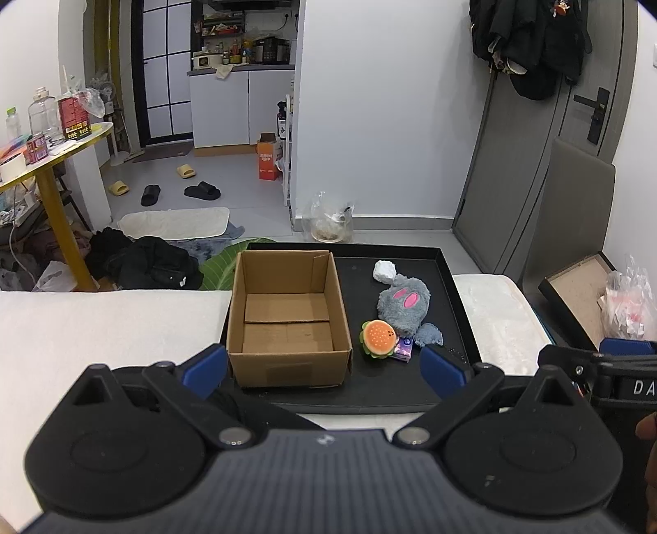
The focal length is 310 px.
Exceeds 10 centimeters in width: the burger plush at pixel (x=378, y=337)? Nope
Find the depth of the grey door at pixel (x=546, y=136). 82.1 centimeters
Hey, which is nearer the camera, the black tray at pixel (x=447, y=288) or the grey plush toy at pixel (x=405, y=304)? The grey plush toy
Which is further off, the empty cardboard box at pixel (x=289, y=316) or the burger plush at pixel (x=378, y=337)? The empty cardboard box
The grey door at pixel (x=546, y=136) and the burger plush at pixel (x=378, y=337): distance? 104.3 centimeters
